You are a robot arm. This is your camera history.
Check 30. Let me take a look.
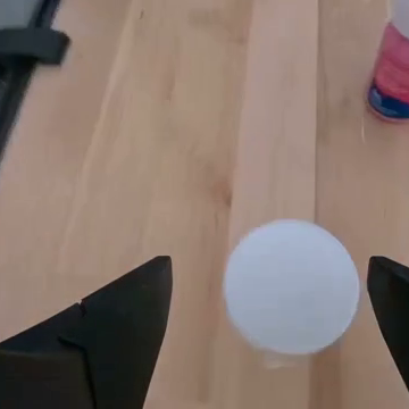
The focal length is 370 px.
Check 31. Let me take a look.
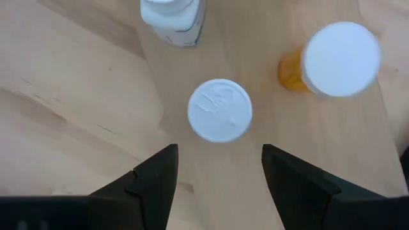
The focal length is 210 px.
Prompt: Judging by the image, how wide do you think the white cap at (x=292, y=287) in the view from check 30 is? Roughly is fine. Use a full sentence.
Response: The true width of the white cap at (x=292, y=287) in the view from check 30 is 5 centimeters.

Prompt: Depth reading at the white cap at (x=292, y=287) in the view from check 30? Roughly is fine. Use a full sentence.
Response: Relative to the camera, the white cap at (x=292, y=287) in the view from check 30 sits at a depth of 12 centimeters.

